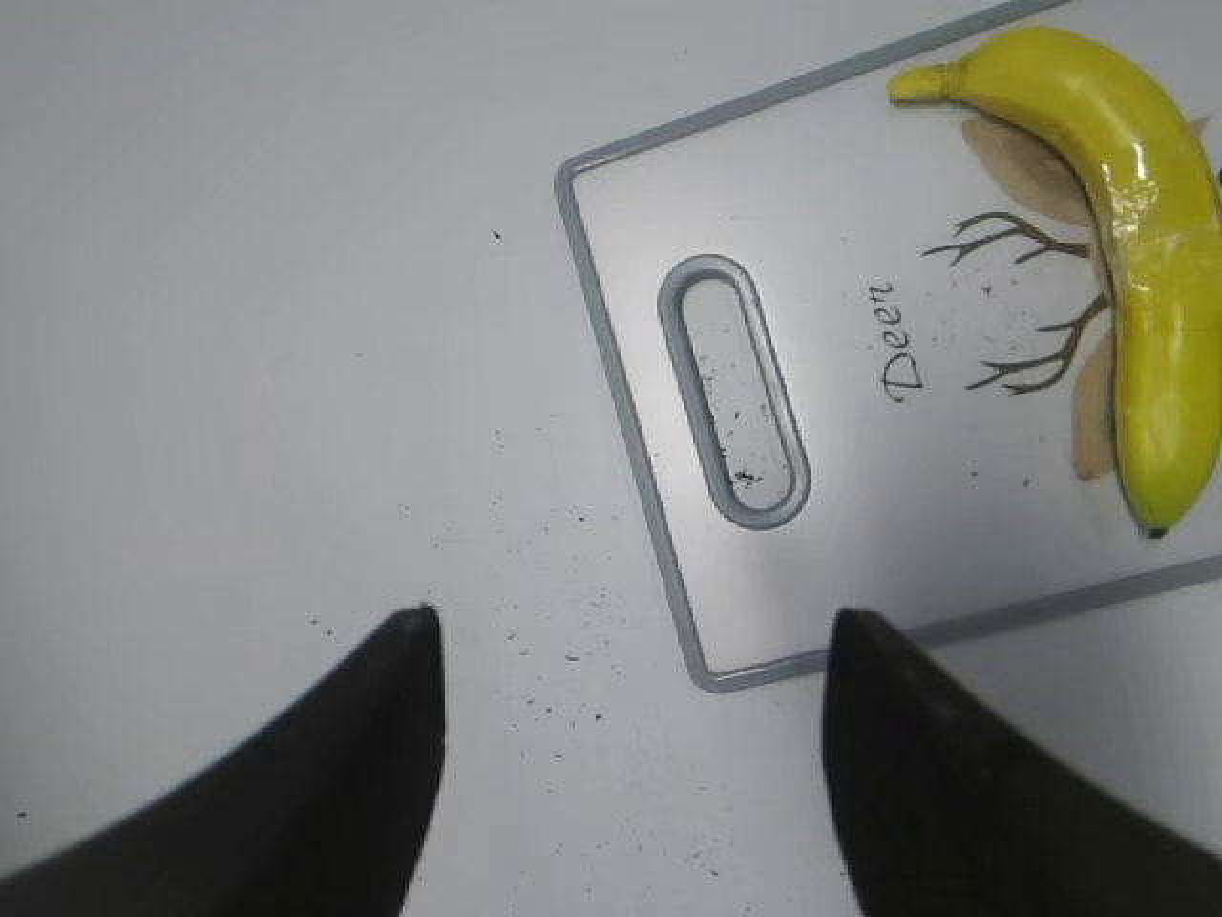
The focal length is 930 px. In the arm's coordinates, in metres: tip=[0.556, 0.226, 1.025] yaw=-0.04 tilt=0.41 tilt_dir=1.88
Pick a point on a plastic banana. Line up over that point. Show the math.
Plastic banana: pixel (1051, 81)
Where the gripper would land: (718, 530)
Offset right in the picture ≈ 0.114 m
Offset up in the picture ≈ 0.158 m
Picture right, in the arm's axes = (cos(yaw), sin(yaw)) = (cos(-0.04), sin(-0.04)) = (0.999, -0.040)
Picture up, in the arm's axes = (-sin(yaw), cos(yaw)) = (0.040, 0.999)
Move = offset right · picture right + offset up · picture up = 0.114 · (0.999, -0.040) + 0.158 · (0.040, 0.999) = (0.120, 0.153) m
New position = tip + move = (0.556, 0.226) + (0.120, 0.153) = (0.676, 0.379) m
Length of the move = √(0.120² + 0.153²) = 0.194 m
Lined up before the move (within 0.02 m)? 0.194 ≥ 0.02, so no
